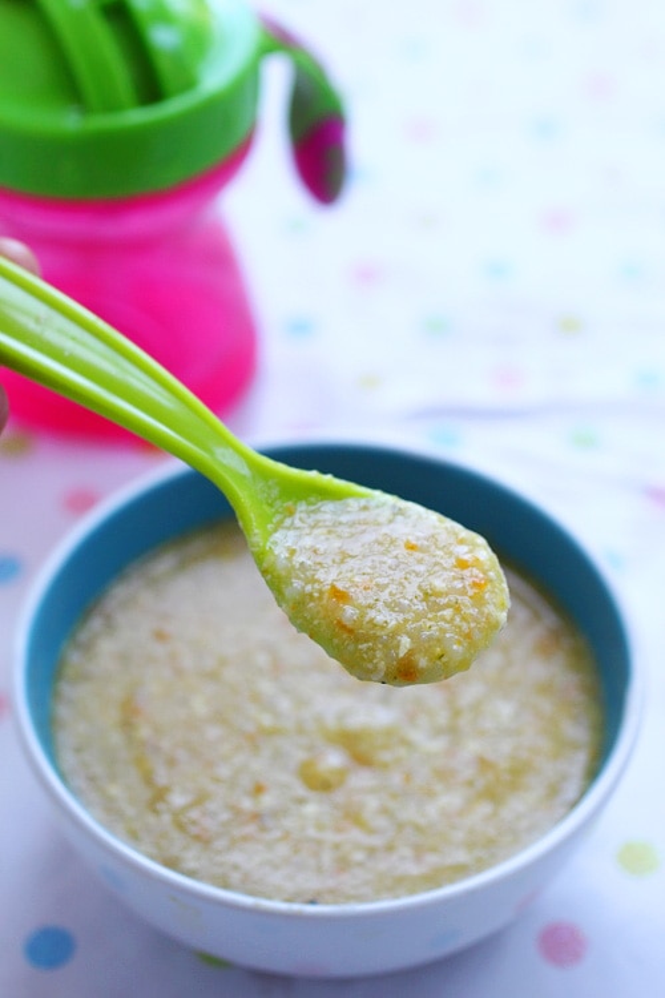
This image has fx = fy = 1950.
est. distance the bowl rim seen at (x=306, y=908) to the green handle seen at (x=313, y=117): 22.8 centimeters
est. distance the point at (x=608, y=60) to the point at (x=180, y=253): 19.3 centimeters
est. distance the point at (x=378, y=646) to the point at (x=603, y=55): 33.2 centimeters
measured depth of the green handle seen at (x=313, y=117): 49.3 centimeters
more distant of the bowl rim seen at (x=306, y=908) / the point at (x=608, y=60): the point at (x=608, y=60)
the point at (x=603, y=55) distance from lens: 61.3 centimeters
